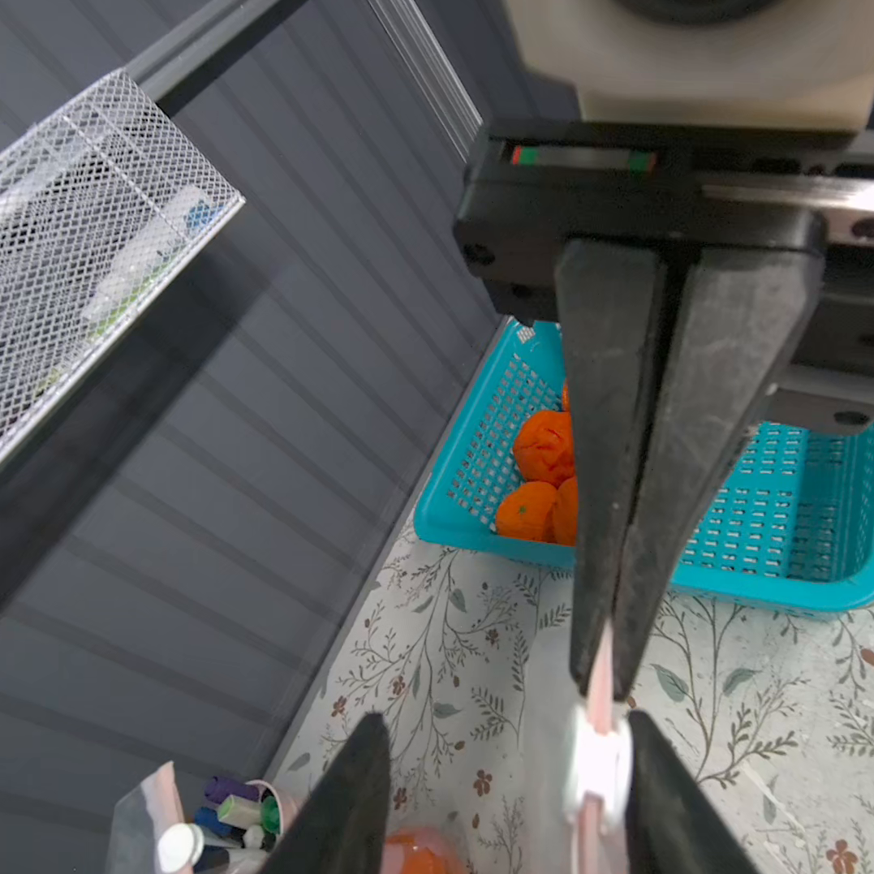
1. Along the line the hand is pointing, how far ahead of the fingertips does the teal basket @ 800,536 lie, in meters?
Something like 0.252 meters.
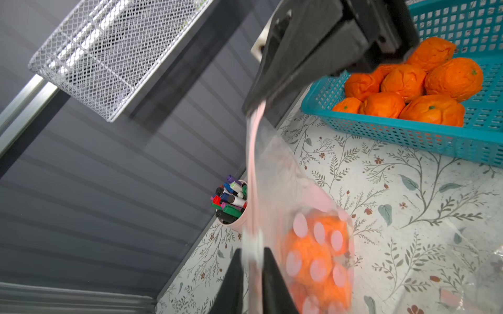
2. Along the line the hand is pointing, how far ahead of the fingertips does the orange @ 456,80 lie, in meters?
Something like 0.228 meters.
